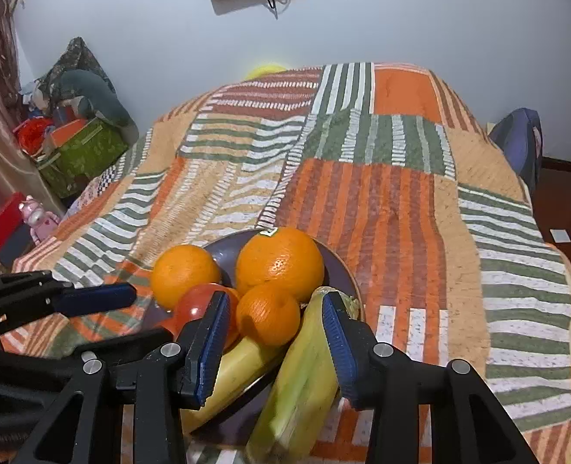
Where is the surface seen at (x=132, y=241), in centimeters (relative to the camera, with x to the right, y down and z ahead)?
(-21.7, 1.4, 33.7)

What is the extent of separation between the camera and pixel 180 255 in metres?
0.212

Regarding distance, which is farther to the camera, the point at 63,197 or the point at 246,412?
the point at 63,197

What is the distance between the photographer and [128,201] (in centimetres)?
39.6

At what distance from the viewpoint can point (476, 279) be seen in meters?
0.179

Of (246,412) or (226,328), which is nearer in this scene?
(226,328)

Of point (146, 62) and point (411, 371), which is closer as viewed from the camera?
point (411, 371)

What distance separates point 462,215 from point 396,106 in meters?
0.212

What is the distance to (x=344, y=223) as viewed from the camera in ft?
0.887

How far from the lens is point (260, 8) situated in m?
0.837

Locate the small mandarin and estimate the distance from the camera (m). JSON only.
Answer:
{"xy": [267, 314], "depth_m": 0.141}

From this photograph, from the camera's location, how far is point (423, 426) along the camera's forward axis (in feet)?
0.402

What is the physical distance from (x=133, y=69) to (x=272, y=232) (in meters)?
1.482

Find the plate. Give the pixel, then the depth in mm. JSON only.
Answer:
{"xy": [340, 270], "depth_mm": 202}

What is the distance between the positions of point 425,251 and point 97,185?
1.051 meters

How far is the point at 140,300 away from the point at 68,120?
1.457 metres

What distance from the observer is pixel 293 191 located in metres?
0.297

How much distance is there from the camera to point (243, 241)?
25.5cm

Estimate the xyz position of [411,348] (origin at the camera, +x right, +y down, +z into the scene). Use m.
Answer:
(0.088, 0.080, 0.159)
